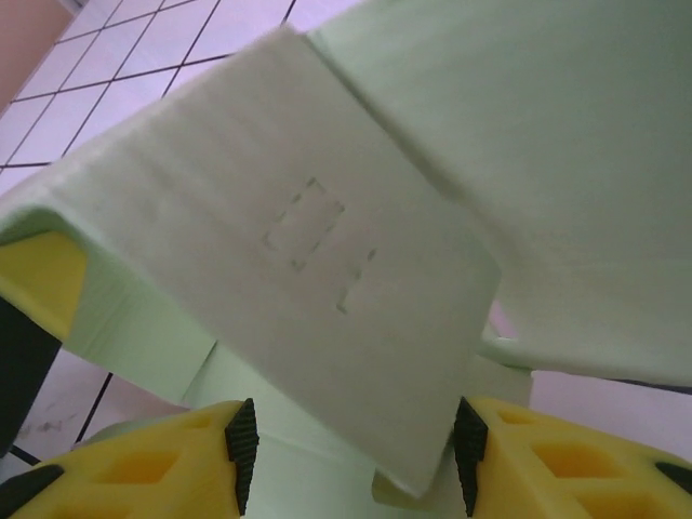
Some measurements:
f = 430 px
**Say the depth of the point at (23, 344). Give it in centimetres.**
12.9

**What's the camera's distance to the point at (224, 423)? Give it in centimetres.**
7.7

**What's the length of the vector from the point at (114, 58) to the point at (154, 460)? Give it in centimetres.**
48.7

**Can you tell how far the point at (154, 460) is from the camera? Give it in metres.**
0.070

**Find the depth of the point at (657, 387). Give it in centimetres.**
12.8

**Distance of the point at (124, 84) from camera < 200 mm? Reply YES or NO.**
NO

